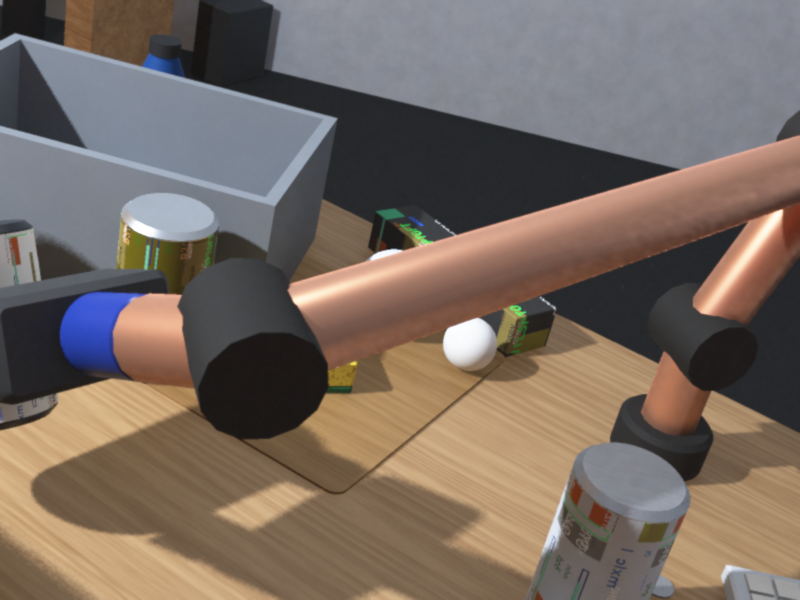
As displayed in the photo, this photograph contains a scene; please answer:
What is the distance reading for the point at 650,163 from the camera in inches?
151.44

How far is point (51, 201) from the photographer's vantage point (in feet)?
2.782

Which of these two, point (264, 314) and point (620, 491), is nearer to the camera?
point (264, 314)

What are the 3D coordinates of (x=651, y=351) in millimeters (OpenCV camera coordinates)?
(605, 124, 2717)

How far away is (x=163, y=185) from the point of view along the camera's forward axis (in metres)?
0.825

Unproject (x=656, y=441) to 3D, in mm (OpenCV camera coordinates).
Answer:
(185, 102, 816)

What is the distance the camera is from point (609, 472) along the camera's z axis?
24.36 inches

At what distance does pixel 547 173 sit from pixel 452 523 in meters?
2.915

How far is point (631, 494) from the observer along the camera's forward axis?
23.84 inches

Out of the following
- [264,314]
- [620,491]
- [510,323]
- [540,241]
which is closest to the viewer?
[264,314]

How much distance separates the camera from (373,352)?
0.507m

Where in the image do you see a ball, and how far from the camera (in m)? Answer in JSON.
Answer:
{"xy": [470, 345], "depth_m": 0.878}

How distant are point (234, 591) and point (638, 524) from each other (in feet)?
0.768

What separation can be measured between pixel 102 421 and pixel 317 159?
0.988 feet

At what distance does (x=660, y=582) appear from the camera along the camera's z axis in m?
0.733

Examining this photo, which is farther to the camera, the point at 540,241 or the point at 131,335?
the point at 540,241

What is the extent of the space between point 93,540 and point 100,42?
2597mm

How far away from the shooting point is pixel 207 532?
27.16 inches
